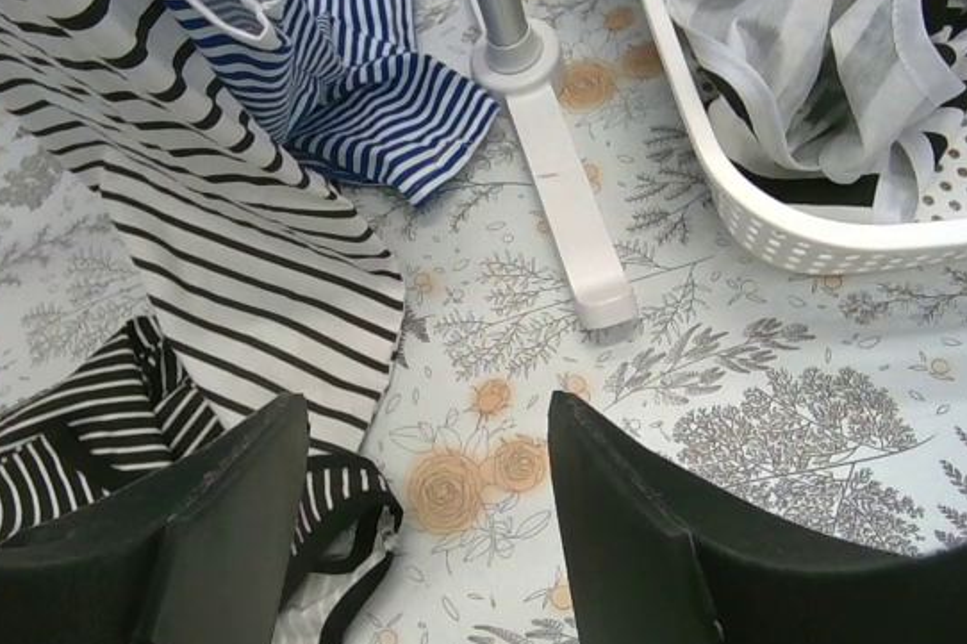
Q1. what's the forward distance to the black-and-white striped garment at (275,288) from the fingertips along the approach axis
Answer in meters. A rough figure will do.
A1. 0.20 m

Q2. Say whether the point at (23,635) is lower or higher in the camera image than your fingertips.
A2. Lower

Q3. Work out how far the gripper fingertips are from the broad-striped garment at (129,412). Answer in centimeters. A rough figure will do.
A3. 29 cm

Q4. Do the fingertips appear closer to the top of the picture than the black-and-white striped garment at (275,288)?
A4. No

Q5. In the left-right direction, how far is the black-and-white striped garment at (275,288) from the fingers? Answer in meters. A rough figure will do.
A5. Left 0.09 m

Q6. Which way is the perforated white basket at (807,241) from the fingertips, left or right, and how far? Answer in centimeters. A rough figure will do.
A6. Right 16 cm

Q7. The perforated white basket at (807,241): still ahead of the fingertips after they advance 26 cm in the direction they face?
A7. No

